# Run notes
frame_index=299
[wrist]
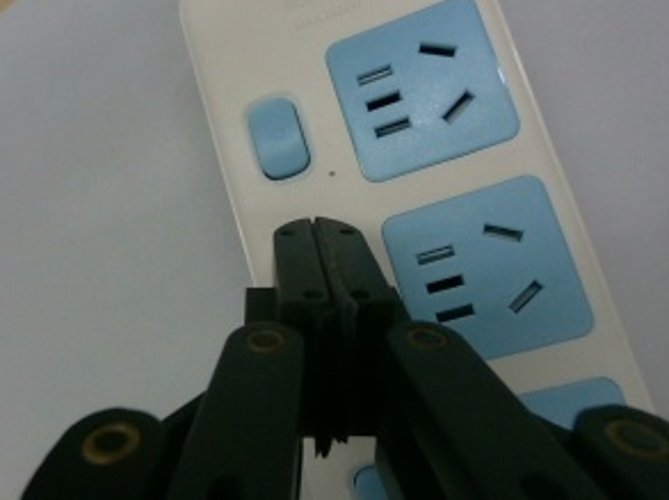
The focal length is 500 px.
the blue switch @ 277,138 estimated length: 0.8 inches.
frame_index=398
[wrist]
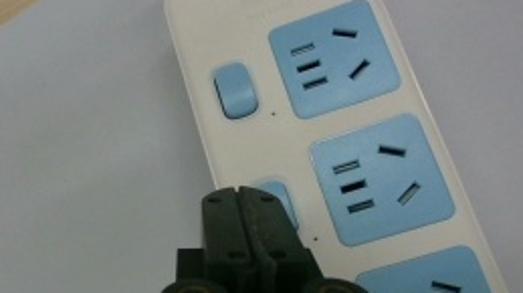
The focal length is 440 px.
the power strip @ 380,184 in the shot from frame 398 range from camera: 5.2 inches.
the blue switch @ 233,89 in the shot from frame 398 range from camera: 5.7 inches.
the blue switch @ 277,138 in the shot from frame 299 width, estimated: 0.5 inches.
